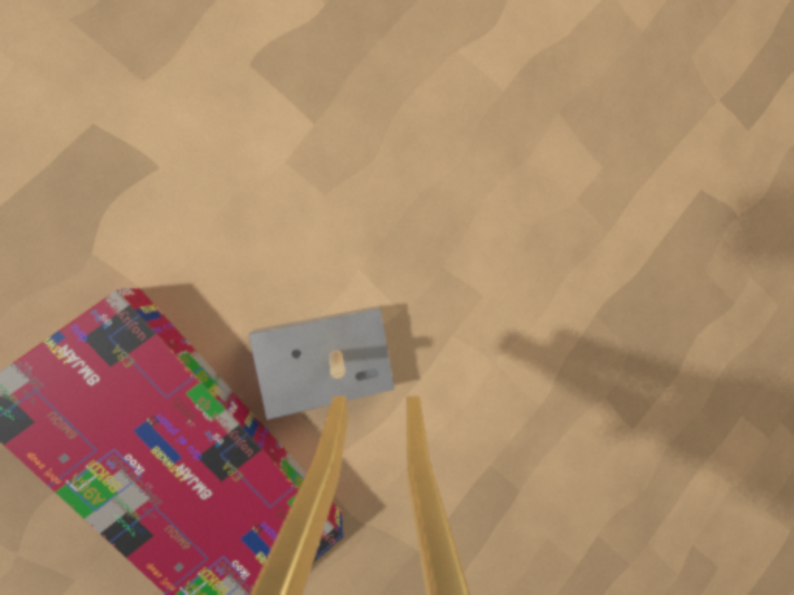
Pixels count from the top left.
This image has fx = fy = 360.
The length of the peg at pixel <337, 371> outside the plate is 3cm.
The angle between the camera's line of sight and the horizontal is 78°.
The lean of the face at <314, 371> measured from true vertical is 90°.
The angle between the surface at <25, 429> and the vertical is 90°.
